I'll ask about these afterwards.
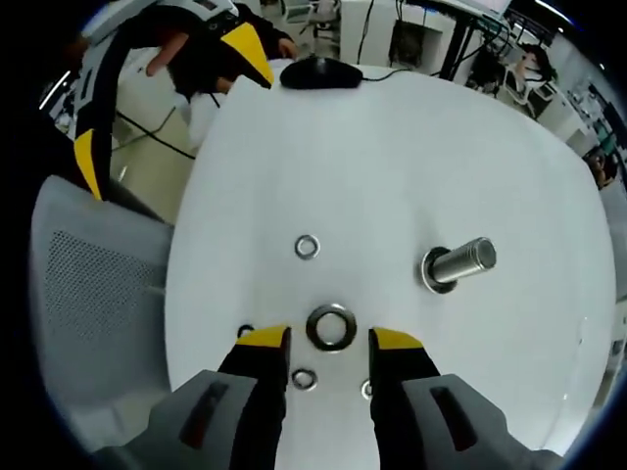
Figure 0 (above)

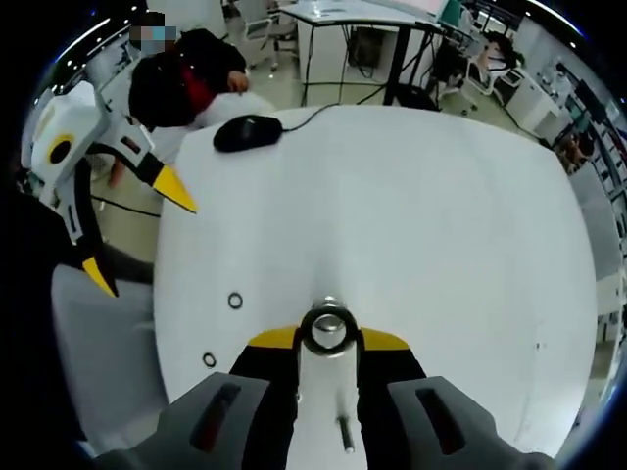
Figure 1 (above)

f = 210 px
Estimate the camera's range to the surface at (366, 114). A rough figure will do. The surface at (366, 114) sits about 12 in away.
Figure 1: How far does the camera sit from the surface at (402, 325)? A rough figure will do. About 8 in.
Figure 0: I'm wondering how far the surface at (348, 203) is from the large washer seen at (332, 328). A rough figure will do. My estimate is 4 in.
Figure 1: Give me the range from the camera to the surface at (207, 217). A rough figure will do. Looks like 10 in.
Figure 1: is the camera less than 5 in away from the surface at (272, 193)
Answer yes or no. no
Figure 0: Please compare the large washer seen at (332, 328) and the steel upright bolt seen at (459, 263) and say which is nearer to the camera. That's the steel upright bolt.
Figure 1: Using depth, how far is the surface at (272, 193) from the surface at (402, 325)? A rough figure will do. I get 9 in.
